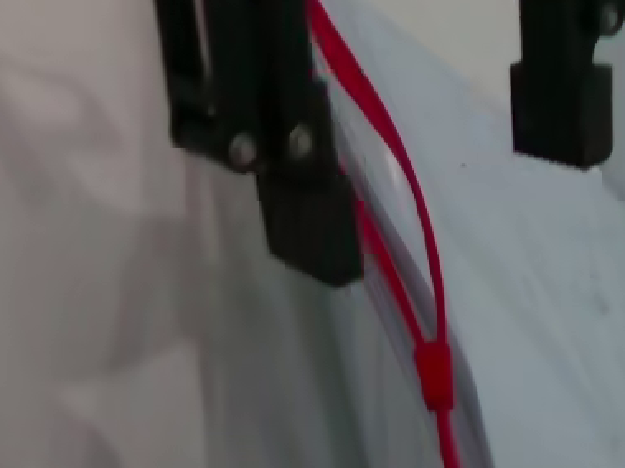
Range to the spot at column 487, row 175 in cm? about 37.7 cm
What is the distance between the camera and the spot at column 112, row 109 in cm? about 26.6 cm
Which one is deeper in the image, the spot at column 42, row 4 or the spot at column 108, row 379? the spot at column 42, row 4
